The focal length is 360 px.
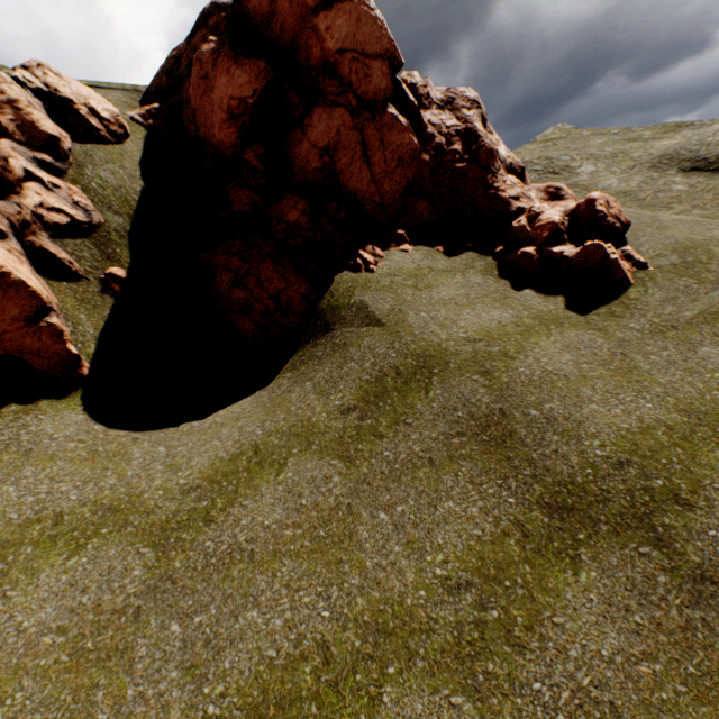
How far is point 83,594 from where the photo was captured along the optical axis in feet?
15.6

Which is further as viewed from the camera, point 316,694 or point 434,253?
point 434,253

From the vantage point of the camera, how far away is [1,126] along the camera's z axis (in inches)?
324

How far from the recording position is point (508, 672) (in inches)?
160

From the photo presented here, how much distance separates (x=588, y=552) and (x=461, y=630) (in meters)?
2.00

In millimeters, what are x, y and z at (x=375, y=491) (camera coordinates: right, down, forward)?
(256, 2077, 5656)

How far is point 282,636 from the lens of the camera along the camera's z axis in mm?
4352

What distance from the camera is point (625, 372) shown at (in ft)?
21.9

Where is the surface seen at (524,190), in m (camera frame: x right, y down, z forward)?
(5.16, -5.30, 11.27)

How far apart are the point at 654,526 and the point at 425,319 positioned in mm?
5134

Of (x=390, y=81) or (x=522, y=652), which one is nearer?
(x=522, y=652)

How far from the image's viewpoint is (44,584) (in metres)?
4.81

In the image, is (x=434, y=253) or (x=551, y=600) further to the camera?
(x=434, y=253)

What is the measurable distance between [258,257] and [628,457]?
355 inches

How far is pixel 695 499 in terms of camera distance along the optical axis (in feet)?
16.1

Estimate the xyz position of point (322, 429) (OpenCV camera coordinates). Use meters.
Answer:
(-0.67, 1.28, 6.55)

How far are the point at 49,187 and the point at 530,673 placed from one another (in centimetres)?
1267

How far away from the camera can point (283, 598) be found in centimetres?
466

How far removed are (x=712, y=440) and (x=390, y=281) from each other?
22.5ft

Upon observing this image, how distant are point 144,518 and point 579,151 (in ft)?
155

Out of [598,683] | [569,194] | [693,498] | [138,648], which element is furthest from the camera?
[569,194]

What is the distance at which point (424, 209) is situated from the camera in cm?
1145

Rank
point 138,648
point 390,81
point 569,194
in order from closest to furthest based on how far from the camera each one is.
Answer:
point 138,648, point 390,81, point 569,194
